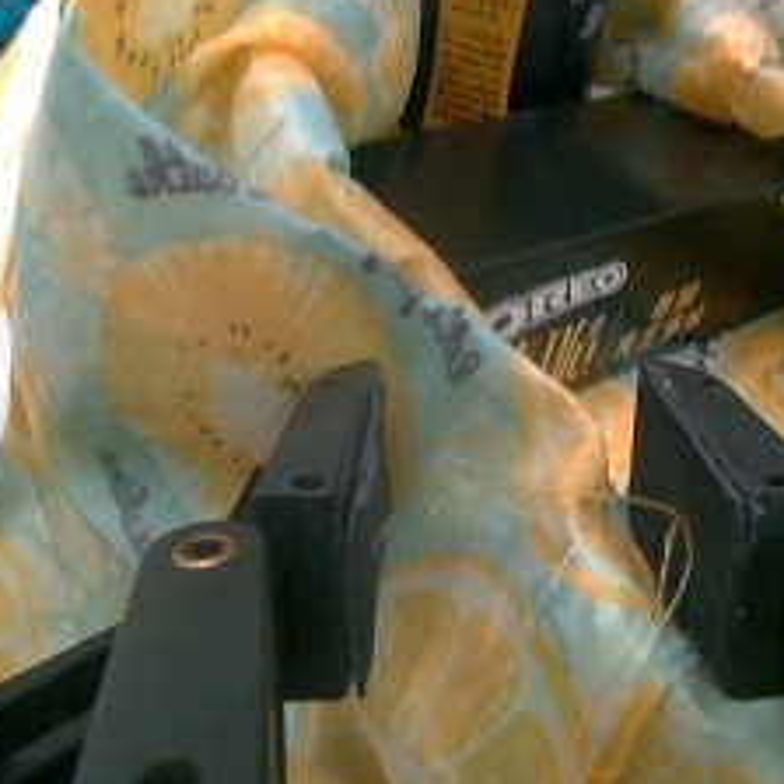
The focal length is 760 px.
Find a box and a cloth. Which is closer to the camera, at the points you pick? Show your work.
Box: at (589, 239), depth ≈ 15.7 cm
Cloth: at (204, 344), depth ≈ 9.8 cm
Compare the depths: 9.8 < 15.7
Answer: cloth
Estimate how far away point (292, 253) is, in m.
0.093
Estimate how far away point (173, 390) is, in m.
0.102
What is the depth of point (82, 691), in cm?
6.6
